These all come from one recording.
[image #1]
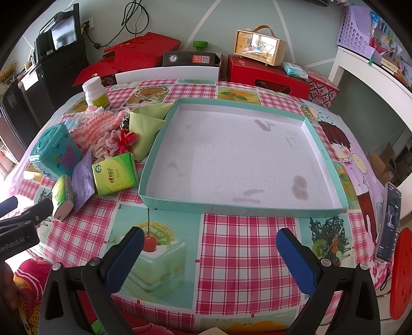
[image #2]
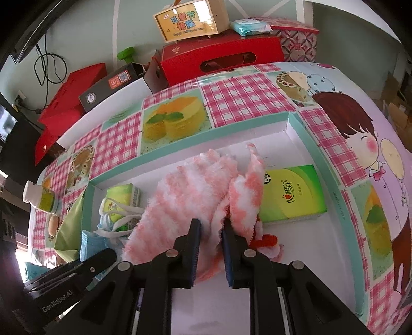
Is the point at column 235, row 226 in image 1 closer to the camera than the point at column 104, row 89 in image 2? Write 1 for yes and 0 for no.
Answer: 1
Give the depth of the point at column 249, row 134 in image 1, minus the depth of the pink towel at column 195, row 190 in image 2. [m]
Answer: 0.147
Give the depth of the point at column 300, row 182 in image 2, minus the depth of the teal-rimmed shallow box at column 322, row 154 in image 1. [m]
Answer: -0.122
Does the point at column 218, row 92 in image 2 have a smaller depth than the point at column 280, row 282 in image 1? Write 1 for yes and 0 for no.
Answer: 0
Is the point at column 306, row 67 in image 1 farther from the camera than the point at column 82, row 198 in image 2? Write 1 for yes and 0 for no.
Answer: 1
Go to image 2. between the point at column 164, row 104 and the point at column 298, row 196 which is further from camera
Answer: point at column 164, row 104
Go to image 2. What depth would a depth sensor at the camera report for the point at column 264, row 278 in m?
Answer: 0.058
